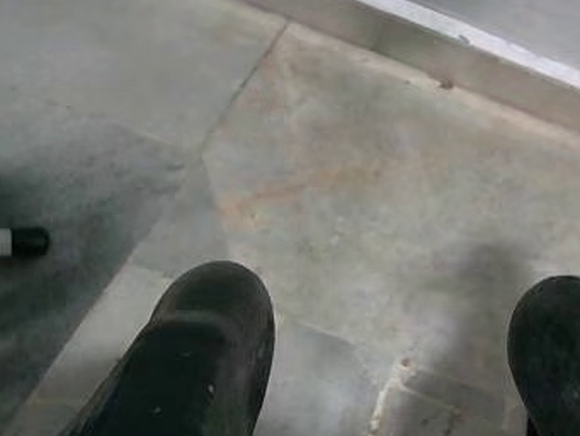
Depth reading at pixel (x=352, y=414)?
25.1 in

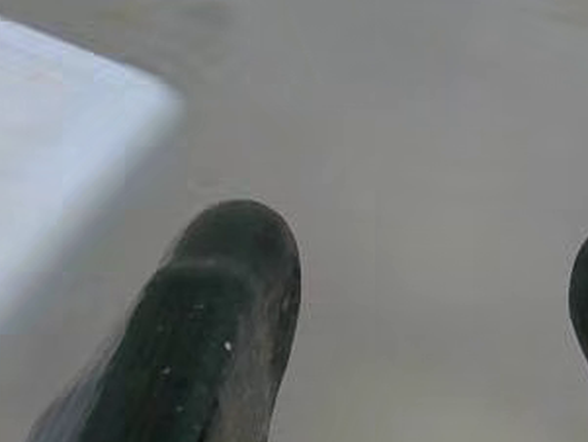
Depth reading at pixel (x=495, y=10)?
18.6 in

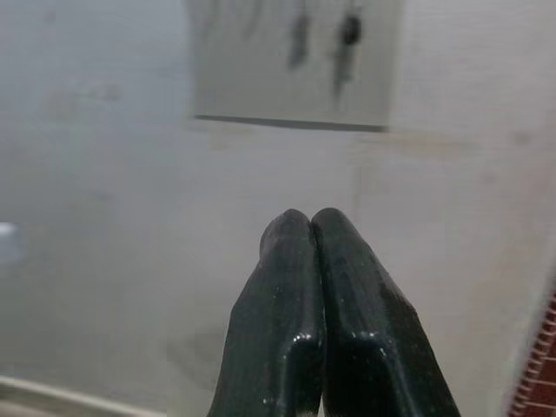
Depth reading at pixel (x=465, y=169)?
17.0 in

